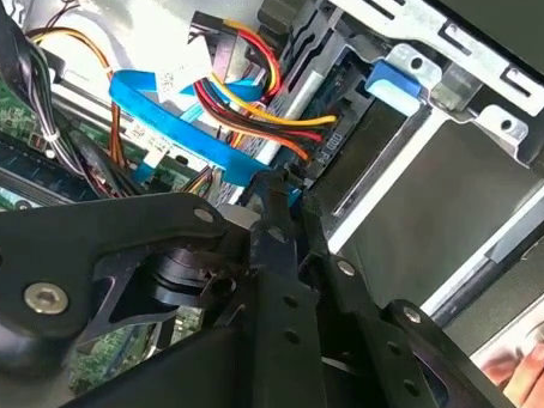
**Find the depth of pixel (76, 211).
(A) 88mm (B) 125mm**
A

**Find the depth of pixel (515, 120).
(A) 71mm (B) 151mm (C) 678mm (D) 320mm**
B

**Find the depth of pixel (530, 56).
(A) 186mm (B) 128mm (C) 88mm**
B

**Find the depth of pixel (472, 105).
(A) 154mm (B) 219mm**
A

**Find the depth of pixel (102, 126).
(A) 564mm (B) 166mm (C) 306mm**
C

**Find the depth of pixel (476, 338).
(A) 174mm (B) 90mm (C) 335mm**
A

